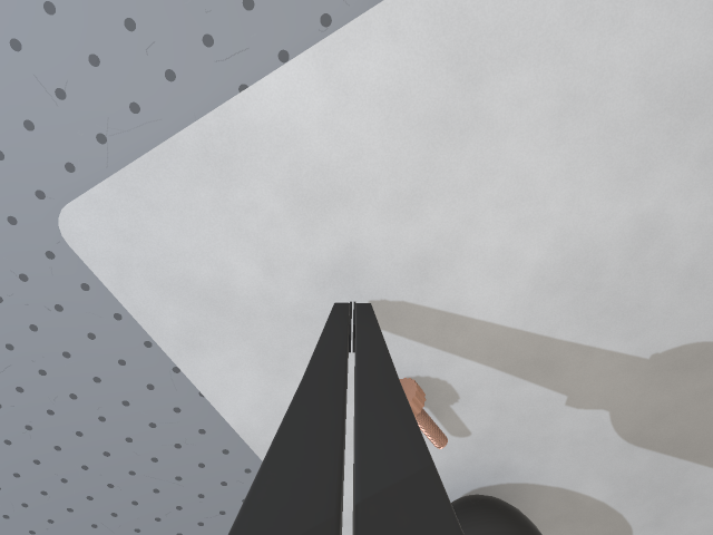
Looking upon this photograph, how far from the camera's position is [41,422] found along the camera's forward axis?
0.18m

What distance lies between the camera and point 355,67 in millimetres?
122

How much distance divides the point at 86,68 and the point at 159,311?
9.9cm

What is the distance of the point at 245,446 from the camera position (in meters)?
0.19

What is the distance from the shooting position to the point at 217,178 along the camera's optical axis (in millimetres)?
136

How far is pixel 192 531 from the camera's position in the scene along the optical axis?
21.9 centimetres

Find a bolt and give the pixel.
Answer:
(422, 418)

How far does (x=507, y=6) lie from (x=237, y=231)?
0.13 meters

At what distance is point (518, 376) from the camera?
0.17 m

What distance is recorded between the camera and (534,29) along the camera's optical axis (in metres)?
0.12

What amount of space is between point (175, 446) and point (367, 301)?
5.52 inches

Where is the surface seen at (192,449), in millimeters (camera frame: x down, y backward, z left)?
(103, -192, 93)

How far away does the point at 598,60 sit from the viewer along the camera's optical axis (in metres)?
0.12

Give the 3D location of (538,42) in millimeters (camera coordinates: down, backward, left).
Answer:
(-79, -119, -64)

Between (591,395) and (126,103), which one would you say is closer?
(126,103)

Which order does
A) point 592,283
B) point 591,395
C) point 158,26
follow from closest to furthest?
point 158,26 → point 592,283 → point 591,395

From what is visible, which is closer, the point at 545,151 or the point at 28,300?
the point at 545,151

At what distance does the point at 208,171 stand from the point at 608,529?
1.029 ft
